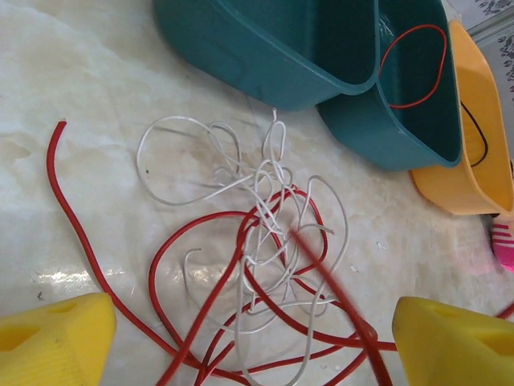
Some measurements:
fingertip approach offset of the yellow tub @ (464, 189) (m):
0.239
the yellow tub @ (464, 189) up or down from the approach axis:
down
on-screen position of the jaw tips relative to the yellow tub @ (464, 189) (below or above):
below
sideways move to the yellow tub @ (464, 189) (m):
right: 0.227
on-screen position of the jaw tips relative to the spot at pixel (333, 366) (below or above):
above
